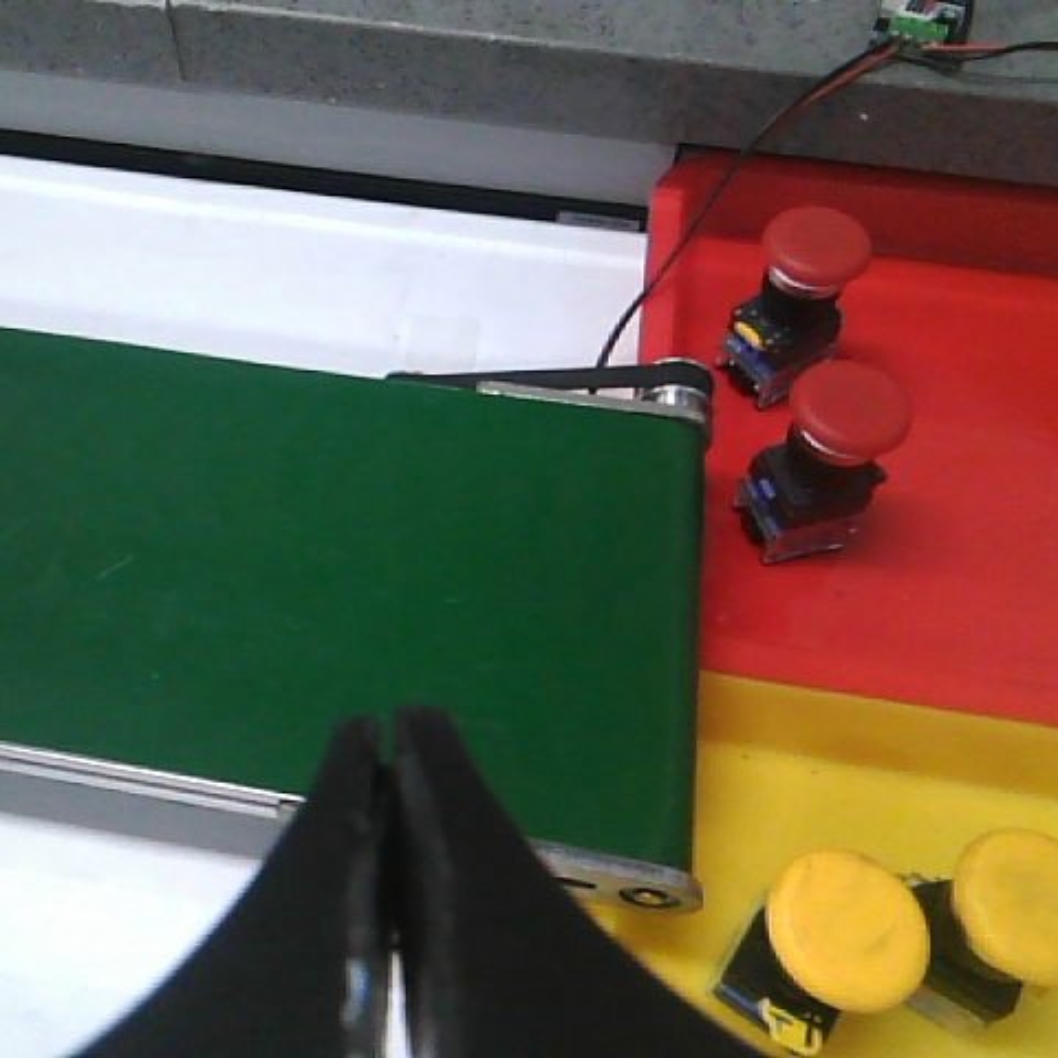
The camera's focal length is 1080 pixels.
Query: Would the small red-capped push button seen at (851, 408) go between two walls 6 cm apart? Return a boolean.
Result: true
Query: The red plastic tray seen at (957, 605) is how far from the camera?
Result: about 39.8 cm
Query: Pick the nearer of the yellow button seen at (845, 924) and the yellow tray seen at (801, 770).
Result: the yellow button
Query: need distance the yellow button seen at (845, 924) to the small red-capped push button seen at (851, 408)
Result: about 16.5 cm
